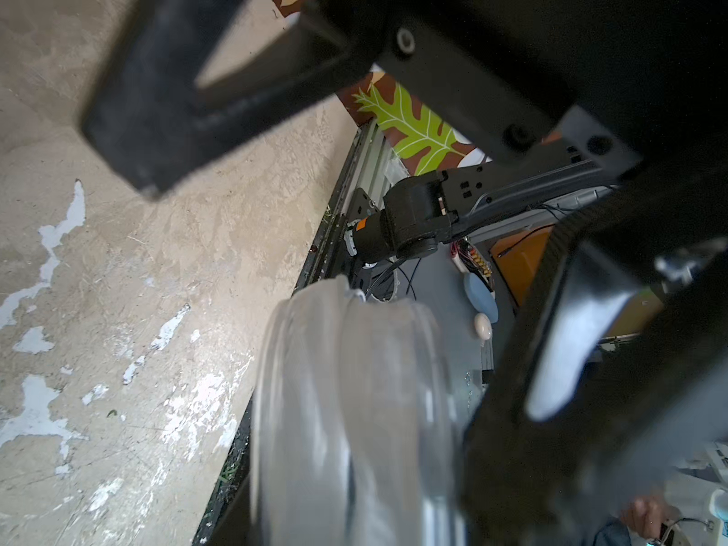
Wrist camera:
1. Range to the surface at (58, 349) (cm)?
17.8
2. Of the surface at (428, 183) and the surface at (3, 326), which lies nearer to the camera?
surface at (3, 326)
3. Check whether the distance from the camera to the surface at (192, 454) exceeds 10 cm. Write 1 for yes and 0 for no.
1
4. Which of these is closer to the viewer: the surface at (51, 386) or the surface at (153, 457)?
surface at (51, 386)
